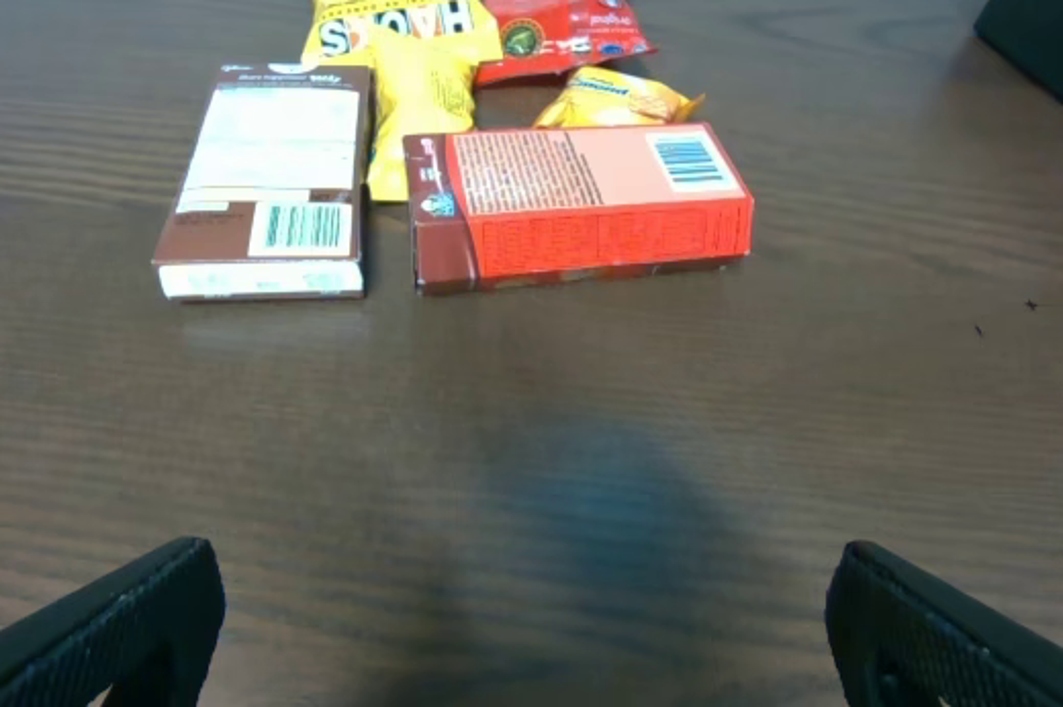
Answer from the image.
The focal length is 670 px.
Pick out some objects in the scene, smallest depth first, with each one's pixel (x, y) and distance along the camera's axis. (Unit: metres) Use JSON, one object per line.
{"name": "red box", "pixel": [491, 209], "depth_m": 0.254}
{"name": "brown and white box", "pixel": [270, 201], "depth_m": 0.269}
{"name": "yellow snack bag", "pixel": [422, 88], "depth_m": 0.320}
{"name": "yellow snack bag", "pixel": [593, 97], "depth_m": 0.345}

